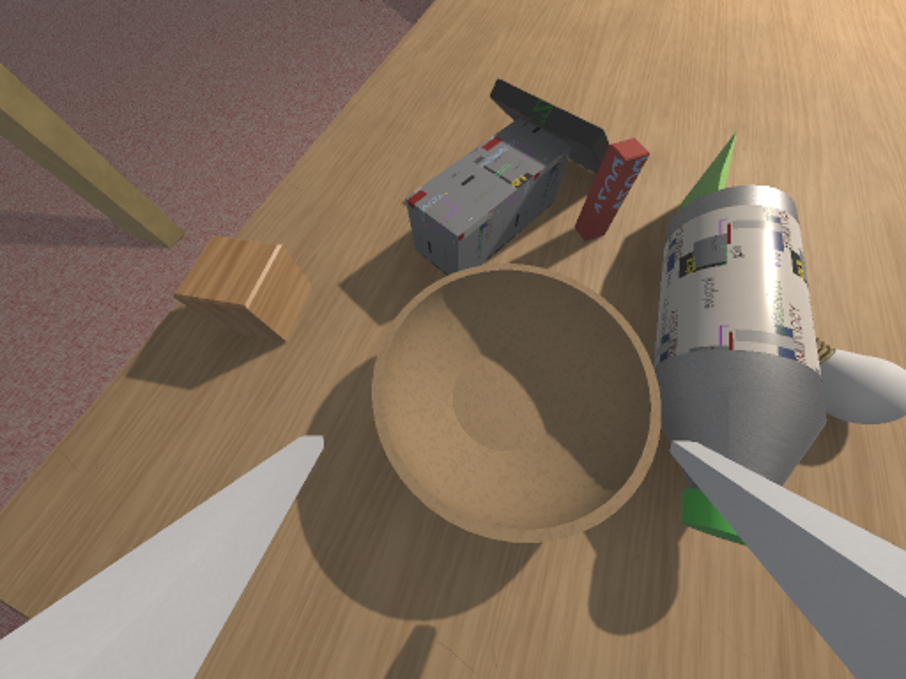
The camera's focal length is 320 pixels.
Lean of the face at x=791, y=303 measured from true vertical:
78°
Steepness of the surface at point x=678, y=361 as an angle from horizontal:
70°
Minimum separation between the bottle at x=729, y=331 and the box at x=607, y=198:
1.2 inches
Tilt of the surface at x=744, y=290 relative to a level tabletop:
23°
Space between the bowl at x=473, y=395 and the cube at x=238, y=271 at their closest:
2.9 inches
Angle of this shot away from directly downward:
25°
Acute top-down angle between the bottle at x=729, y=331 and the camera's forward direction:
22°
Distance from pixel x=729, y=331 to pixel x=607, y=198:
4.1 inches
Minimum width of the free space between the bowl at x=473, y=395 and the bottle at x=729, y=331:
0.3 inches
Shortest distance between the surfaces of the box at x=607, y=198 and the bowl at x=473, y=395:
2.6 inches
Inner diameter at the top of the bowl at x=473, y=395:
4.7 inches
